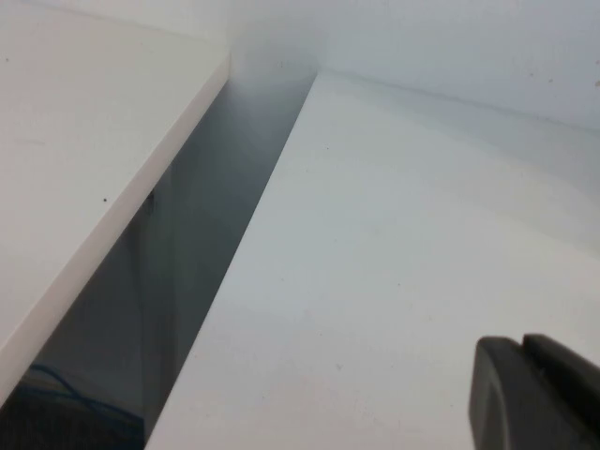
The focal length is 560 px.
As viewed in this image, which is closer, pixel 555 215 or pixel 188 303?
pixel 555 215

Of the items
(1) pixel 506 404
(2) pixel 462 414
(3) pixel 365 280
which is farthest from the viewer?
(3) pixel 365 280

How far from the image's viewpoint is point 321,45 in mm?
571

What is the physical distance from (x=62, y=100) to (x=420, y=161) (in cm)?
29.8

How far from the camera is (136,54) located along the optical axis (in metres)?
0.54

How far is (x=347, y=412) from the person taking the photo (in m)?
0.28

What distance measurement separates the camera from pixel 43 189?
1.202 ft

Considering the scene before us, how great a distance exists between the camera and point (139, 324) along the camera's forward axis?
80.7 cm

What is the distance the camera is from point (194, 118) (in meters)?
0.51

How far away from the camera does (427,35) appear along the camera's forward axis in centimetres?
54.8

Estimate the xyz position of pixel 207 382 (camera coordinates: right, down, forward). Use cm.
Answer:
(-4.4, 7.5, 28.2)

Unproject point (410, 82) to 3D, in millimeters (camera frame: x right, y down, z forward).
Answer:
(116, -153, 580)

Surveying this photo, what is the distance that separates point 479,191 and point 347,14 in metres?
0.22

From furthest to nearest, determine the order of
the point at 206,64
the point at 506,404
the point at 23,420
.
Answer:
the point at 23,420
the point at 206,64
the point at 506,404

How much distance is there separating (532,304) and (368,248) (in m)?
0.11

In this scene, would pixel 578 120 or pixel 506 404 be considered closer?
pixel 506 404

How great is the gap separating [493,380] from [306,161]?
36.8cm

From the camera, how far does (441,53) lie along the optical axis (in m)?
0.56

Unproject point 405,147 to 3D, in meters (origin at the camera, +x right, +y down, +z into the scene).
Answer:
(0.096, -0.075, 0.498)

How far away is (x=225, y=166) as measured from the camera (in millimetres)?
679

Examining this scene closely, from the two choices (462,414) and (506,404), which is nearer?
(506,404)

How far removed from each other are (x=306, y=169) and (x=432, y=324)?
6.66 inches

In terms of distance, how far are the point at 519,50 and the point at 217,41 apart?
29.8cm
